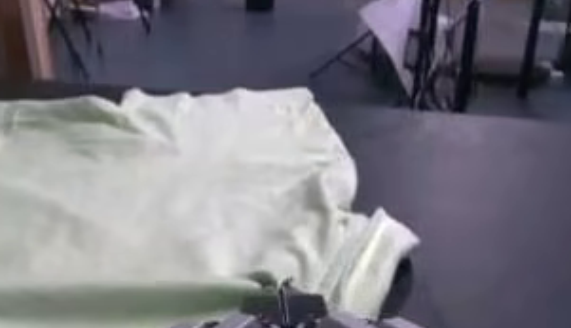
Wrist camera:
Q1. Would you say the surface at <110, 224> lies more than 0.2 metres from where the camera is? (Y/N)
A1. Y

